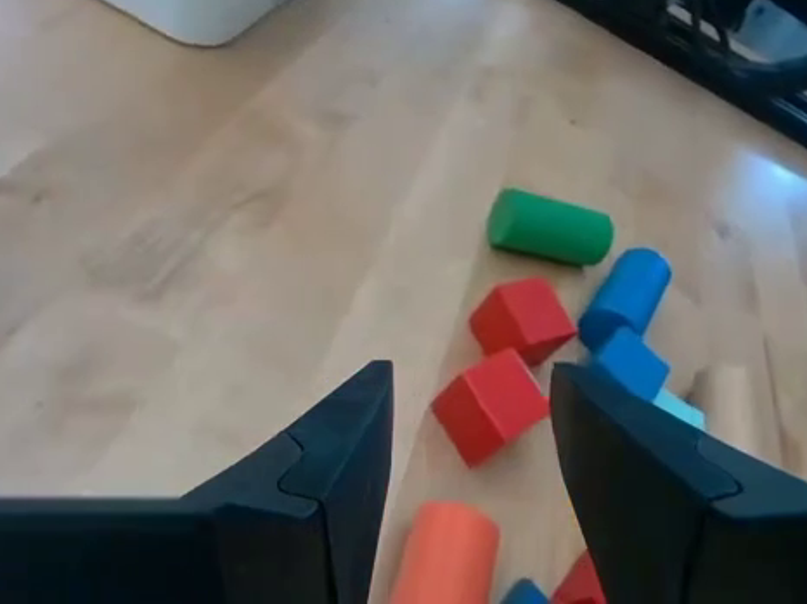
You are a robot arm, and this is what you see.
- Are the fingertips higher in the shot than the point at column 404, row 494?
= yes
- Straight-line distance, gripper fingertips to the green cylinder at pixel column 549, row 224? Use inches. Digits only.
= 7.6
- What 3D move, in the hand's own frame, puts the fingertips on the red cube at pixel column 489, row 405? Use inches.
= 0.6 to the right, 2.0 down and 3.2 forward
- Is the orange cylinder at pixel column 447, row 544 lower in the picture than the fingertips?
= yes
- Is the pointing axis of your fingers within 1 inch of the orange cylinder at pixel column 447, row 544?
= no
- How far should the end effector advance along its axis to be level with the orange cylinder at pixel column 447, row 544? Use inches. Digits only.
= 1.6
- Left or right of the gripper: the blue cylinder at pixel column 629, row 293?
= right
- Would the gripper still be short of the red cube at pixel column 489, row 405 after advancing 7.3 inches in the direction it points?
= no
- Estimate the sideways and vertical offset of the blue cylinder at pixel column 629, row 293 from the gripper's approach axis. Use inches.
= 3.6 to the right and 1.4 down
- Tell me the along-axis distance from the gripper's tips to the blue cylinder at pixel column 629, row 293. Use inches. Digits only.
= 6.4
